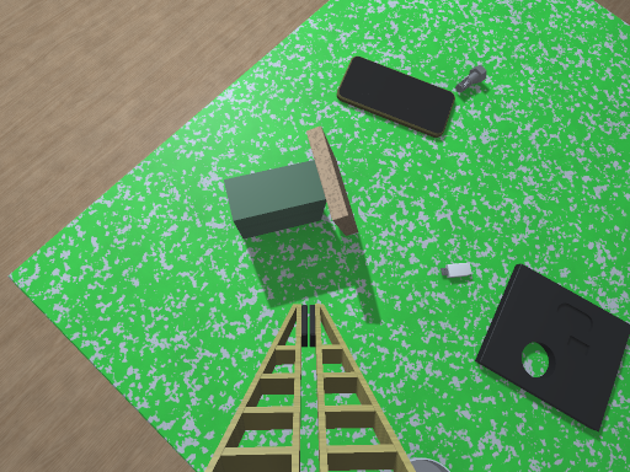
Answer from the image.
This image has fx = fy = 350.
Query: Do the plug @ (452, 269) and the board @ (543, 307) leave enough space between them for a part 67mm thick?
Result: No.
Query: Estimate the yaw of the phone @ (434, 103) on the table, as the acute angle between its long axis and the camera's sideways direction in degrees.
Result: About 22°.
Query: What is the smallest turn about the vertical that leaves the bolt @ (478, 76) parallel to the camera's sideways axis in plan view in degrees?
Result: About 40°.
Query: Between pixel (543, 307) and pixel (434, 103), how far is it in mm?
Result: About 270mm.
